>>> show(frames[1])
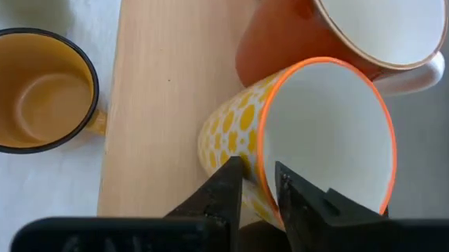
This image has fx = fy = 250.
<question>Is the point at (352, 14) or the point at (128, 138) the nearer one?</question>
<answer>point at (352, 14)</answer>
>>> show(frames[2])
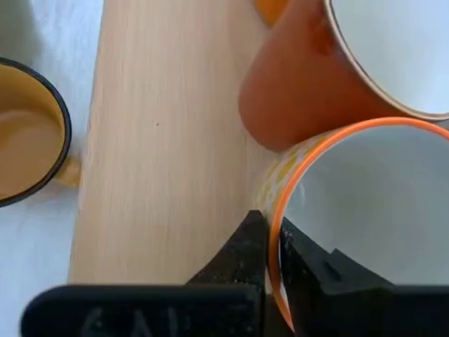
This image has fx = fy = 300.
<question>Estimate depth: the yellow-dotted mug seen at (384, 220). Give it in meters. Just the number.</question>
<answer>0.142</answer>
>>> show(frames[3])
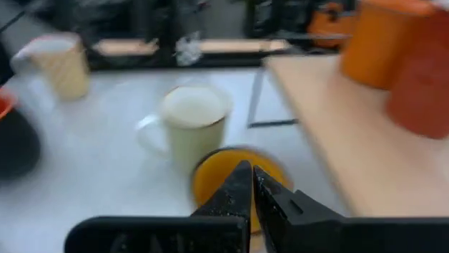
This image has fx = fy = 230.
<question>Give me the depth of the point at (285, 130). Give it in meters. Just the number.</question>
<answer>0.461</answer>
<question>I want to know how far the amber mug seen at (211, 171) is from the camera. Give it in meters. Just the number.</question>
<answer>0.275</answer>
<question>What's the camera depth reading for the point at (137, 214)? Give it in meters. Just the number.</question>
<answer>0.312</answer>
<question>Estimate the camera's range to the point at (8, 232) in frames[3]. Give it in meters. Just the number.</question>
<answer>0.285</answer>
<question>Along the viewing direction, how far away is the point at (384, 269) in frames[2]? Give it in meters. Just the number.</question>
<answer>0.139</answer>
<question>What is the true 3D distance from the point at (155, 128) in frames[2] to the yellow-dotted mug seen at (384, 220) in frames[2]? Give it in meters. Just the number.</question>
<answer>0.145</answer>
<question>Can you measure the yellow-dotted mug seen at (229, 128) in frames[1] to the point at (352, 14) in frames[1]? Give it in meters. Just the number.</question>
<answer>0.075</answer>
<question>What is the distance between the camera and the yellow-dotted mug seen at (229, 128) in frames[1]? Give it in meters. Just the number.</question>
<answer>0.121</answer>
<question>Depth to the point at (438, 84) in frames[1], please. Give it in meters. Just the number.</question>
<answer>1.756</answer>
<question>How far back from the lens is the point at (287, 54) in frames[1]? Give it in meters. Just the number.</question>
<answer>0.145</answer>
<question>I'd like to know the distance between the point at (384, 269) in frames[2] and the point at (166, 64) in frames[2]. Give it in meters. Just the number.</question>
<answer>0.180</answer>
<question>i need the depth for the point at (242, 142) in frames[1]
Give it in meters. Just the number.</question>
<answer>0.104</answer>
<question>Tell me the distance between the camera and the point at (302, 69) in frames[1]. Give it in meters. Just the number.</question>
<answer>0.113</answer>
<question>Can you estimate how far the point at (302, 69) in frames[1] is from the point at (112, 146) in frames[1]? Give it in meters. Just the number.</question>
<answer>0.142</answer>
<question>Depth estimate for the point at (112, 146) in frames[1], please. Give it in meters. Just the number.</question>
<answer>0.184</answer>
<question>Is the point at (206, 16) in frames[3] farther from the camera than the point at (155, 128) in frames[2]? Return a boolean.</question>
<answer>true</answer>
